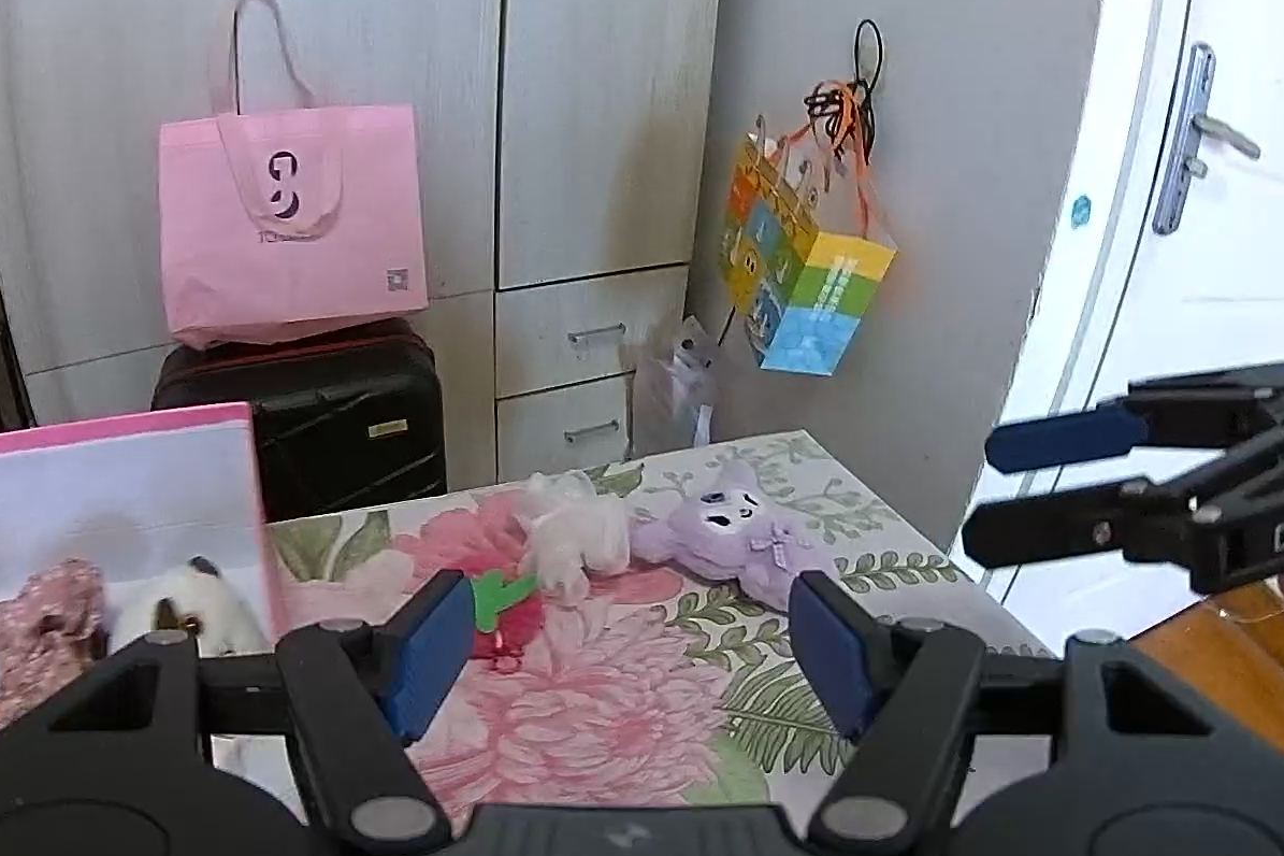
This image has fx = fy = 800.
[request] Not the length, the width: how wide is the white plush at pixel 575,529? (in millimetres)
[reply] 55mm.
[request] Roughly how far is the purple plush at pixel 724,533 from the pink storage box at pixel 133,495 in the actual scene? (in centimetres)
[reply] 32.7cm.
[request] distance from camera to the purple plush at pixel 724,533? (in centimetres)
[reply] 44.4cm.
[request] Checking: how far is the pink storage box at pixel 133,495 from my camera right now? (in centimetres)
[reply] 36.7cm.
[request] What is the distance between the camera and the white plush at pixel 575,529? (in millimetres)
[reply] 437mm.
